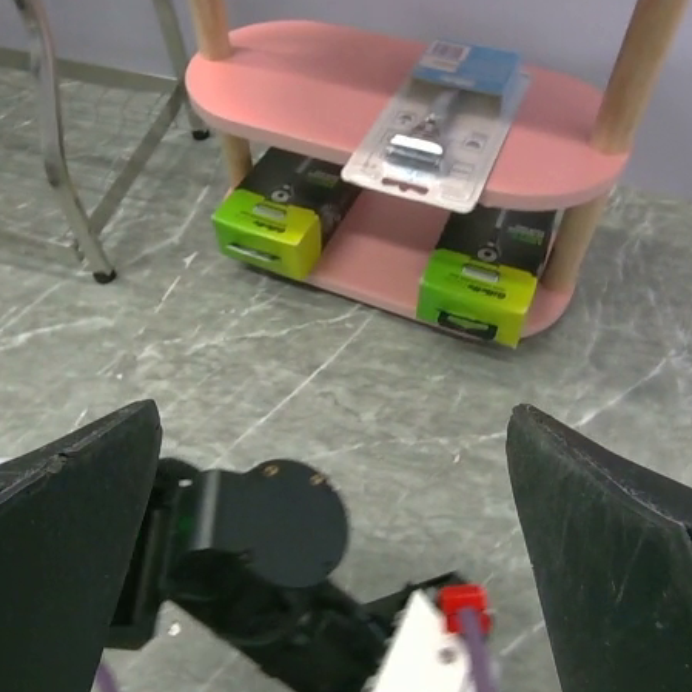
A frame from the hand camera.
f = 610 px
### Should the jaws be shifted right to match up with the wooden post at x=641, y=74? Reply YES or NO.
YES

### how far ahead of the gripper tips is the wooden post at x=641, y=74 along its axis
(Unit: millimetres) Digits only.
328

